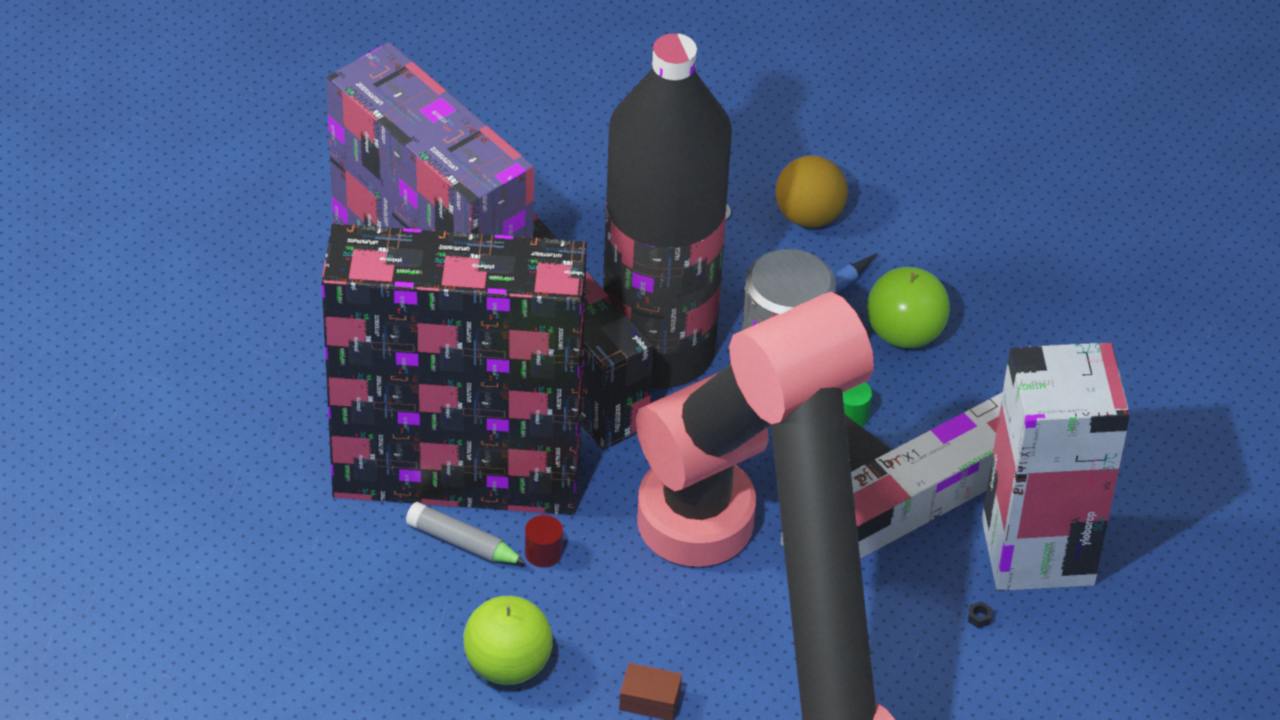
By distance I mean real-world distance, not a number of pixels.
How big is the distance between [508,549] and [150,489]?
0.888ft

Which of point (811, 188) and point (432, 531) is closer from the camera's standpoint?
point (432, 531)

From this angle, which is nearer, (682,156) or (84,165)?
(682,156)

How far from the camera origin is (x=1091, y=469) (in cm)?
246.5

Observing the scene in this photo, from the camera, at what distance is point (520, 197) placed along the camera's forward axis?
2531 mm

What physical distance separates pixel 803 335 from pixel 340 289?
34.0 centimetres

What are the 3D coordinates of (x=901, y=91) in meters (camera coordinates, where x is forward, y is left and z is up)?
(2.901, -0.214, 0.220)

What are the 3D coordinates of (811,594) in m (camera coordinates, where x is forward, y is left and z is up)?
(2.300, -0.111, -0.152)

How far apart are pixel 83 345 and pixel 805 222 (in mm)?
565

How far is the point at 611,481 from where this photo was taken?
2.617 metres

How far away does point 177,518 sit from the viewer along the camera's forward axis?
2.580m

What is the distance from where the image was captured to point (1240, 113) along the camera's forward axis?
2897 mm

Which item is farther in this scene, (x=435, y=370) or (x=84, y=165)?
(x=84, y=165)

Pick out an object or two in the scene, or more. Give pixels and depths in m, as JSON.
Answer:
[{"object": "nut", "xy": [979, 609], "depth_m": 2.544}, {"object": "bottle", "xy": [668, 212], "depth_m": 2.535}]

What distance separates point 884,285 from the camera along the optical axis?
8.810ft

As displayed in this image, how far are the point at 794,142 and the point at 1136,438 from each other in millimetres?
394

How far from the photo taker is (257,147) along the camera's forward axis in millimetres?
2834

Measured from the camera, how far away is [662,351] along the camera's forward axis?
264.7cm
